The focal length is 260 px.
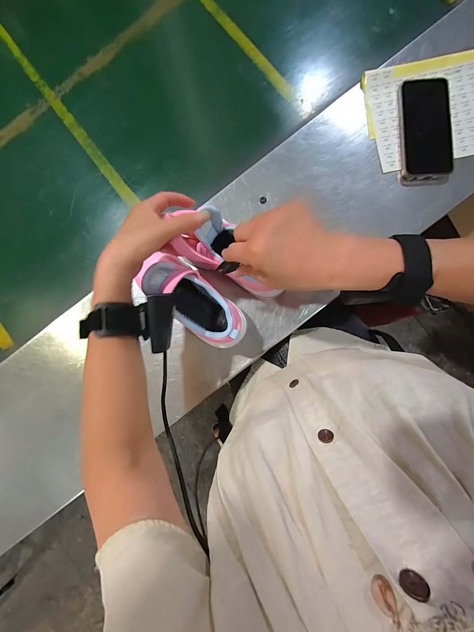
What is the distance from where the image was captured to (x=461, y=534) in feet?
0.443

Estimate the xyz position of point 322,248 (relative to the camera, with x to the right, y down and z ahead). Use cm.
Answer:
(7.9, -6.2, 23.8)

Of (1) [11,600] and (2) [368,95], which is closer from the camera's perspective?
(2) [368,95]

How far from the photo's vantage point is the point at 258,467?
218 millimetres

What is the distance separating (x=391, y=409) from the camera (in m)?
0.204

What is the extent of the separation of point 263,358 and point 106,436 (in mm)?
282

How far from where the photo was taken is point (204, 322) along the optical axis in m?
0.414

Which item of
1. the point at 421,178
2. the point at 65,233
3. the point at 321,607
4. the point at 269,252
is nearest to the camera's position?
the point at 321,607

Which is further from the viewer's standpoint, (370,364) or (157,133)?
(157,133)

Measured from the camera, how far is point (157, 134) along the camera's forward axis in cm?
48.3

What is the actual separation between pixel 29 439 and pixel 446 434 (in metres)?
0.615

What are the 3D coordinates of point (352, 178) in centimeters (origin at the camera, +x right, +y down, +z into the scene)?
(19.3, -23.0, 43.3)

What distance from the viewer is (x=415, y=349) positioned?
101.2cm

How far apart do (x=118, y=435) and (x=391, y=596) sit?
22.5 centimetres

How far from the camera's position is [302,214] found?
0.244 metres

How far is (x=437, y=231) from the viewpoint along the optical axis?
21.09 inches

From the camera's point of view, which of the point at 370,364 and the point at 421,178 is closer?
the point at 370,364

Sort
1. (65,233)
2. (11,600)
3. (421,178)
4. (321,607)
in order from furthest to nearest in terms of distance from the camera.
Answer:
(11,600)
(65,233)
(421,178)
(321,607)

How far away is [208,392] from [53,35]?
123.4cm

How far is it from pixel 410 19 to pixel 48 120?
0.688 m

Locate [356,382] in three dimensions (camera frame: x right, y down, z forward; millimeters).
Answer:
(111, 61, 241)

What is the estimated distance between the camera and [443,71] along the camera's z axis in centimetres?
41.9

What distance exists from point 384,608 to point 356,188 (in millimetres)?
485
